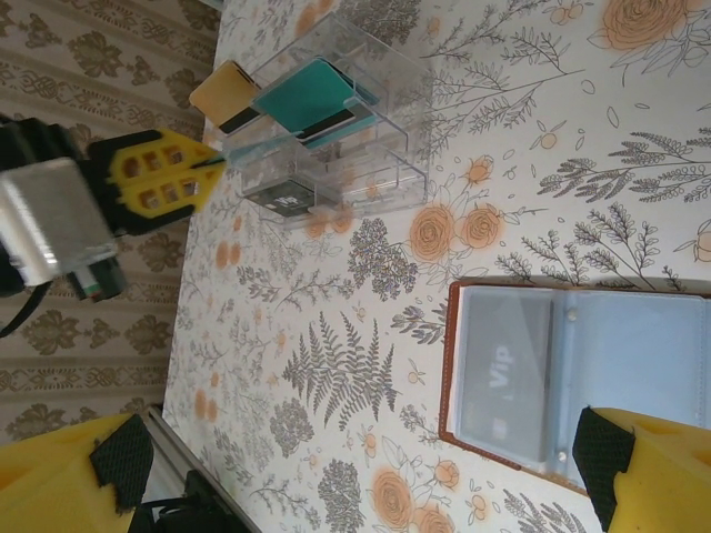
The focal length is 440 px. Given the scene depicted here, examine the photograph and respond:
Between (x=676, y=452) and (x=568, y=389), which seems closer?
(x=676, y=452)

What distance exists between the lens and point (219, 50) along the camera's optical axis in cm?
68.6

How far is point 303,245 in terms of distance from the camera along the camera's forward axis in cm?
43.6

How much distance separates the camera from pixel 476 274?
0.281 meters

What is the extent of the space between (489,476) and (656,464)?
21.1cm

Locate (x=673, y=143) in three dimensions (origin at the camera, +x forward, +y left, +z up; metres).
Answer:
(0.205, -0.151, 0.059)

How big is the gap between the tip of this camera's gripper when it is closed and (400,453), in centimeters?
24.0

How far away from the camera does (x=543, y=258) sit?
0.812ft

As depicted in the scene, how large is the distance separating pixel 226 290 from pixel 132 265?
24.7 cm

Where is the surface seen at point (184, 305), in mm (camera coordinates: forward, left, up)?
(667, 268, -61)

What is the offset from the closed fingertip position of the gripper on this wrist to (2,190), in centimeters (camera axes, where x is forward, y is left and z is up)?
(5.7, 12.6, 6.2)

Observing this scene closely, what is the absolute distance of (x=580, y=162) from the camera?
0.238 m

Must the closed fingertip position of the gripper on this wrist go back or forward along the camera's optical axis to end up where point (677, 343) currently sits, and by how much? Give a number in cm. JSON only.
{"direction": "forward", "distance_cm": 9.4}

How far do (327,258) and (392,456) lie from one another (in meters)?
0.180

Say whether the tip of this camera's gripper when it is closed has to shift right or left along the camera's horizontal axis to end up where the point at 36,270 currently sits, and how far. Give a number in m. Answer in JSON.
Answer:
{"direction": "left", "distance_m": 0.122}

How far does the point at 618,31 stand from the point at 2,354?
2.571 ft

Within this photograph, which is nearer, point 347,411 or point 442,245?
point 442,245

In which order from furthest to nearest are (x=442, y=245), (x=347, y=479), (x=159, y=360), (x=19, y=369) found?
(x=159, y=360), (x=19, y=369), (x=347, y=479), (x=442, y=245)

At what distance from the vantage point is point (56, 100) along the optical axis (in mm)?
622

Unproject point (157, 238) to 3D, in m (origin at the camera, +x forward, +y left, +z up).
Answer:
(0.727, 0.339, 0.047)

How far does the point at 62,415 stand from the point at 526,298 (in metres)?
0.718

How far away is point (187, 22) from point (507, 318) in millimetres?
757

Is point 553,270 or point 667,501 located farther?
point 553,270

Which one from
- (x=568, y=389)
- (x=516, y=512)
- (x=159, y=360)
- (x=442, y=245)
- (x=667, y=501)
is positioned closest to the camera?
(x=667, y=501)

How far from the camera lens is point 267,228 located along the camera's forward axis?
497mm

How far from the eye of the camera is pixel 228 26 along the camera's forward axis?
0.670 m

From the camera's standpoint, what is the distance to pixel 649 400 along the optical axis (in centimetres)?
19.3
